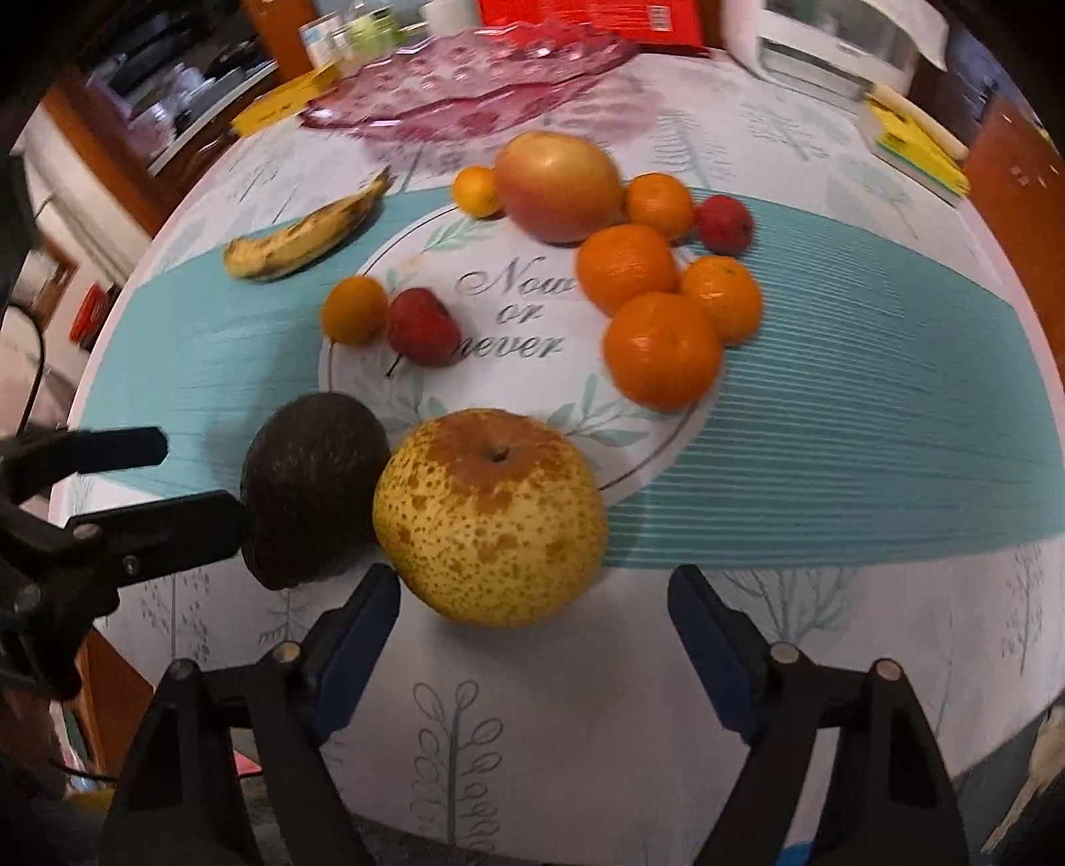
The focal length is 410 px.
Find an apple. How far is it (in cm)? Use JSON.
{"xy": [490, 512], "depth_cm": 9.6}
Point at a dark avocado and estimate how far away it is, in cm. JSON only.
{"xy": [316, 461], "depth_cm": 11.9}
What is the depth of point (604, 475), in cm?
15.6
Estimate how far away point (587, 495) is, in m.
0.109
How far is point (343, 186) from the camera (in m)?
0.246
